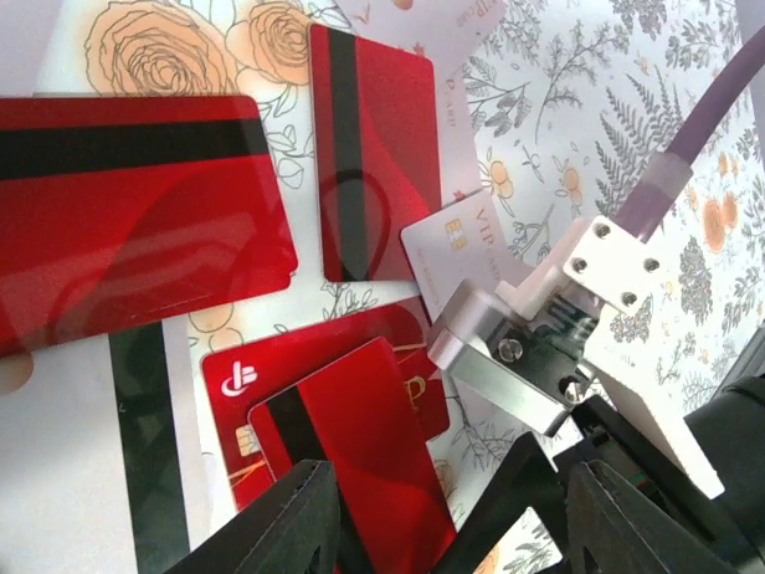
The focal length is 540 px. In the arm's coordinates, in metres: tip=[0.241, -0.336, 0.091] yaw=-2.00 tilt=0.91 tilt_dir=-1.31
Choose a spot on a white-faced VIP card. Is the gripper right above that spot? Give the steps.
White-faced VIP card: pixel (456, 247)
Spot straight below the gripper: (253, 436)
Gap right in the picture ≈ 0.081 m
Gap up in the picture ≈ 0.065 m
Picture right, in the arm's axes = (cos(yaw), sin(yaw)) = (cos(-2.00), sin(-2.00)) = (-0.416, -0.909)
Picture up, in the arm's axes = (-sin(yaw), cos(yaw)) = (0.909, -0.416)
Move = gap right × picture right + gap up × picture up = 0.081 × (-0.416, -0.909) + 0.065 × (0.909, -0.416) = (0.025, -0.101) m
Target = tip + move = (0.241, -0.336) + (0.025, -0.101) = (0.266, -0.437) m
Distance to move = √(0.025² + (-0.101)²) = 0.104 m
Lined up (within 0.02 m)? 0.104 ≥ 0.02, so no
